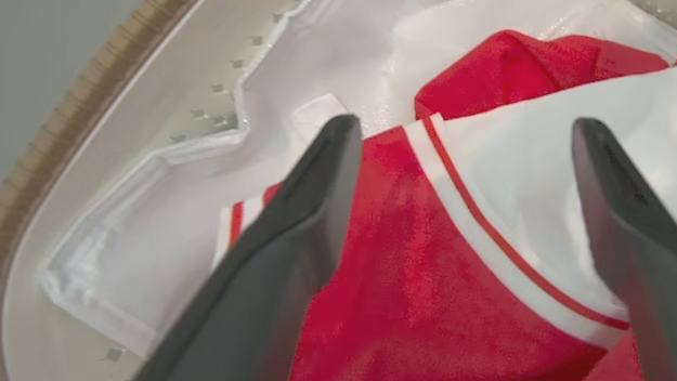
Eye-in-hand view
Which sits further from the lens, point column 271, row 9 or point column 611, row 110? Answer in JSON.
Answer:
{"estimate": "point column 271, row 9"}
Which sits further from the lens, point column 148, row 197 or point column 92, row 88? Answer in JSON.
Answer:
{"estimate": "point column 148, row 197"}
Which sits further from the lens, point column 434, row 53 or point column 573, row 267? Answer in JSON.
Answer:
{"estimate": "point column 434, row 53"}
Tell me how far into the scene point column 161, row 94 sits, measured from the camera. Measure in millimetres. Answer in JSON.
Answer:
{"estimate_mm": 214}
